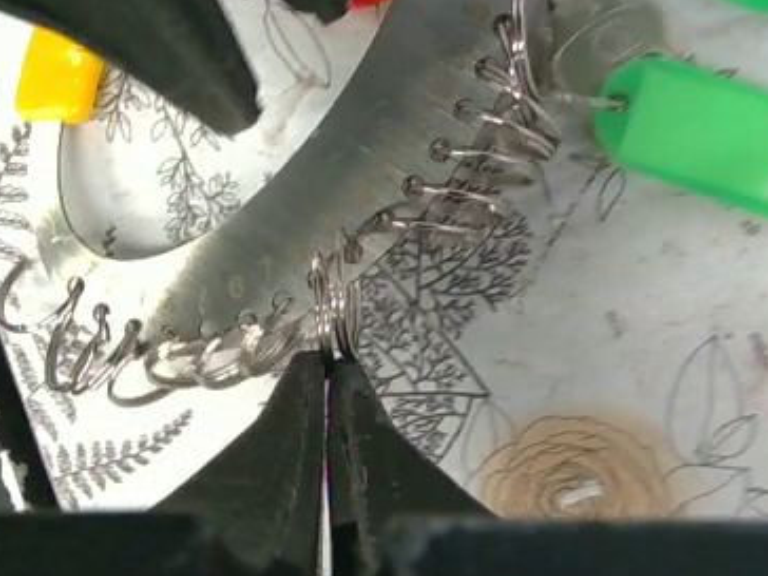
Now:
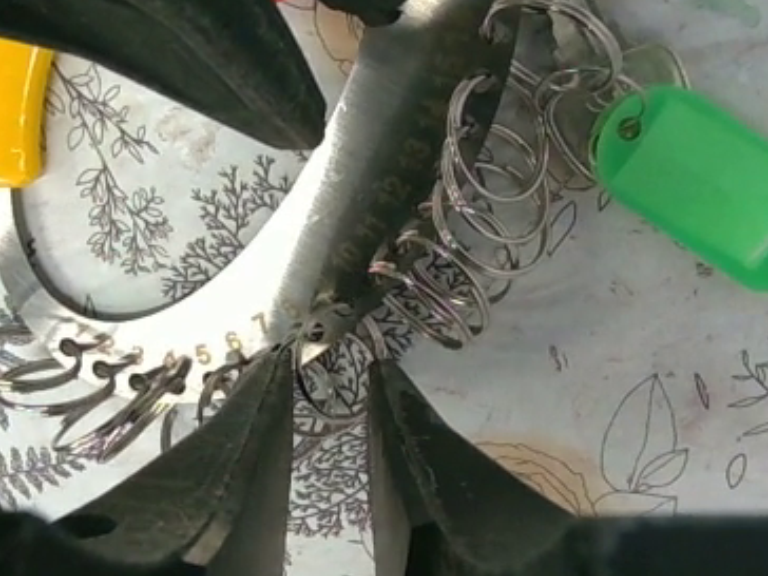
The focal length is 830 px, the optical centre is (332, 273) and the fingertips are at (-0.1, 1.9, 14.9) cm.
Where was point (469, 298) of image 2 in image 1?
[526, 267]
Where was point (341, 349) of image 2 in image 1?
[405, 324]
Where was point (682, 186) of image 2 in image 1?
[689, 138]
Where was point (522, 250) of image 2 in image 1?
[573, 217]
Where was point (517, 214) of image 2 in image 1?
[567, 182]
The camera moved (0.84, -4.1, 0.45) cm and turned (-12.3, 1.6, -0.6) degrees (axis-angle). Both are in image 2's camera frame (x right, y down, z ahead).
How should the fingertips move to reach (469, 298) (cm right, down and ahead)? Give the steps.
Same point in image 1: (526, 267)
Lens distortion: small
Corrected for the turn = (526, 267) rotated by (12.3, -1.6, 0.6) degrees = (507, 88)
Shift in y = 88 - 298 = -210 px
Pixels from centre = 88 - 273 = -185 px
Depth = (focal length × move down - pixels from centre × move ahead) / shift = (830 × (-4.1) - (-185) × 0.45) / (-210) = (-3403 - (-83.25)) / (-210) = -3319.75 / (-210) = 15.8 cm
Right of the camera = (x - centre x) × depth / focal length = (469 - 332) × 15.8 / 830 = 2.6 cm
Down from the camera = (y - centre y) × depth / focal length = (298 - 273) × 15.8 / 830 = 0.5 cm
Offset = (right, down, depth) - fingertips = (2.6, 0.5, 15.8) - (-0.1, 1.9, 14.9) = (2.7, -1.4, 0.9) cm
Between the fingers? no
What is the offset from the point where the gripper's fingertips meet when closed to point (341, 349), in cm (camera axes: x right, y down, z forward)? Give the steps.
Same point in image 1: (405, 324)
Lens distortion: small
Corrected for the turn = (405, 324) rotated by (12.3, -1.6, 0.6) degrees = (383, 145)
Shift in y = 145 - 349 = -204 px
Pixels from centre = 145 - 273 = -128 px
Depth = (focal length × move down - pixels from centre × move ahead) / shift = (830 × (-4.1) - (-128) × 0.45) / (-204) = (-3403 - (-57.6)) / (-204) = -3345.4 / (-204) = 16.4 cm
Right of the camera = (x - centre x) × depth / focal length = (341 - 332) × 16.4 / 830 = 0.2 cm
Down from the camera = (y - centre y) × depth / focal length = (349 - 273) × 16.4 / 830 = 1.5 cm
Offset = (right, down, depth) - fingertips = (0.2, 1.5, 16.4) - (-0.1, 1.9, 14.9) = (0.3, -0.4, 1.5) cm
Between the fingers? maybe
